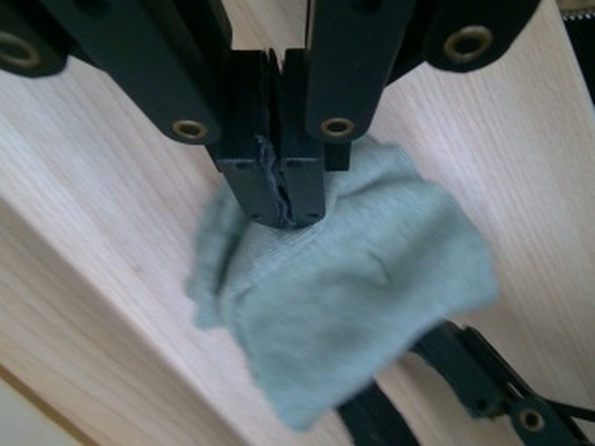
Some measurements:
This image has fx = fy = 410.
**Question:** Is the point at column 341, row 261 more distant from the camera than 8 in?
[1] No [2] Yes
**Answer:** [1] No

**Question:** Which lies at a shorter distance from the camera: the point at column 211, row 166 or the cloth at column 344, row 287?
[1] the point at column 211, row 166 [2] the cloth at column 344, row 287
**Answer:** [2] the cloth at column 344, row 287

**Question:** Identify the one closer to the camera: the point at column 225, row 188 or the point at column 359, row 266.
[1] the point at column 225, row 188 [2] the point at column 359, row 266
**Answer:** [2] the point at column 359, row 266

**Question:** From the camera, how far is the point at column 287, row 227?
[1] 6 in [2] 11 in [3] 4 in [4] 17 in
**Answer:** [3] 4 in

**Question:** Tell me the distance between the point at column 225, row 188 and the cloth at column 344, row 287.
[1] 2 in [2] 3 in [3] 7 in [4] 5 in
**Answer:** [1] 2 in

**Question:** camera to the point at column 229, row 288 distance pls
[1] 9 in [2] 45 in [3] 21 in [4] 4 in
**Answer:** [4] 4 in

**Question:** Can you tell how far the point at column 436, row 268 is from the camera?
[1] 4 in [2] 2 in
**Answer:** [1] 4 in

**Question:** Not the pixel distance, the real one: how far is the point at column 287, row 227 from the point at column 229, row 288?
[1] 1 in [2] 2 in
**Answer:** [1] 1 in

